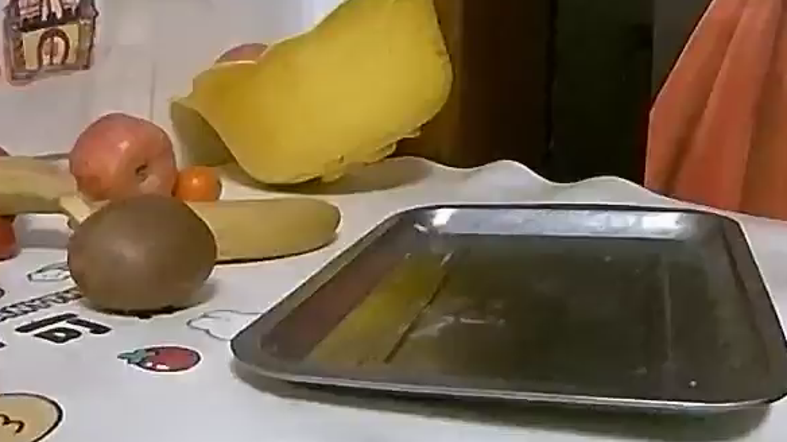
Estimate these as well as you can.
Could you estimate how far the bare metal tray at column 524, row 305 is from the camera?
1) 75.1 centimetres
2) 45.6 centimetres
2
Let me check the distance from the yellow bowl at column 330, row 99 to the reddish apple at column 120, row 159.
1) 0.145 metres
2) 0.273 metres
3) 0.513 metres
1
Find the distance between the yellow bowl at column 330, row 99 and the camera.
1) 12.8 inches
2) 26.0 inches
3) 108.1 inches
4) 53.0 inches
2
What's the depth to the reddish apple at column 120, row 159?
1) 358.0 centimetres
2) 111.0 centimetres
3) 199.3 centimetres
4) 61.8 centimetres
4
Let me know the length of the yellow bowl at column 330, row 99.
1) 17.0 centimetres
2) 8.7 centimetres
1
